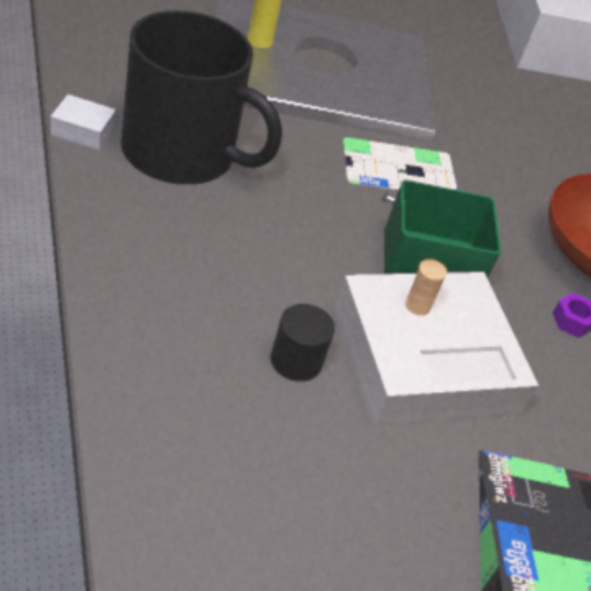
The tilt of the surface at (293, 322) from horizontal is 1°.
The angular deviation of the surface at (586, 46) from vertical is 0°.
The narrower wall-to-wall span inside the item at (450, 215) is 5 cm.
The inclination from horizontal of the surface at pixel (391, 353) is 0°.
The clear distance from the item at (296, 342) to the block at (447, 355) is 2 cm.
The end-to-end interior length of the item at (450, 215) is 6 cm.
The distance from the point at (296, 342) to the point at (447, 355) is 9 cm.
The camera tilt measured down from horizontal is 45°.
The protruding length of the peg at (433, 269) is 3 cm.
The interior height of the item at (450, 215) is 4 cm.
